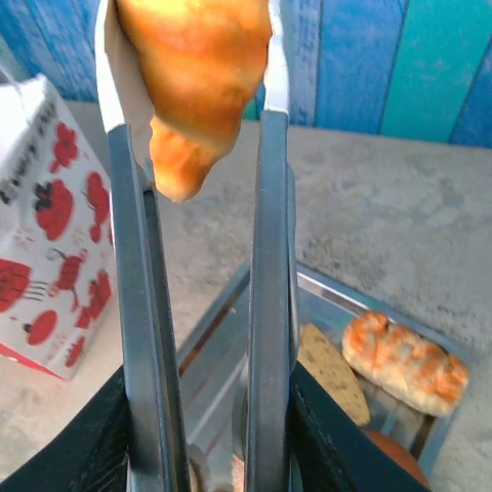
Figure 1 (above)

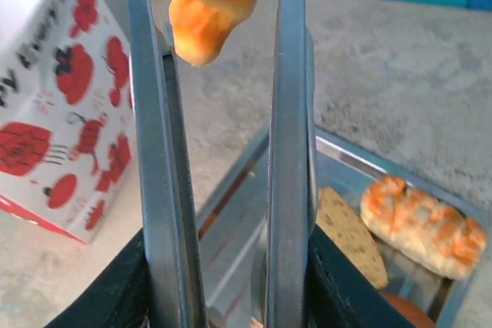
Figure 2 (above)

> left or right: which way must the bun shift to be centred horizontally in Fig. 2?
left
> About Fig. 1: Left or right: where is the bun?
right
